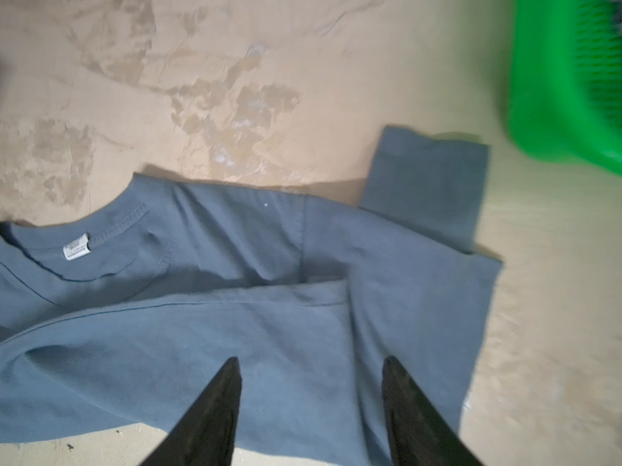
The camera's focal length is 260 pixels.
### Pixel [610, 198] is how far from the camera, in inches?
Somewhere near 8.3 inches.

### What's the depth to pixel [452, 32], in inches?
Depth: 9.0 inches.

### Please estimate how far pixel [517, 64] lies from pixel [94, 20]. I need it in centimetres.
The distance is about 40.0 centimetres.

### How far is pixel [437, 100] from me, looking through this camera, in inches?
It's 9.0 inches away.

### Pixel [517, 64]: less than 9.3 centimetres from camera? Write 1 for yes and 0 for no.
0

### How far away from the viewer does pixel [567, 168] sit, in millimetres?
It's about 216 millimetres away.

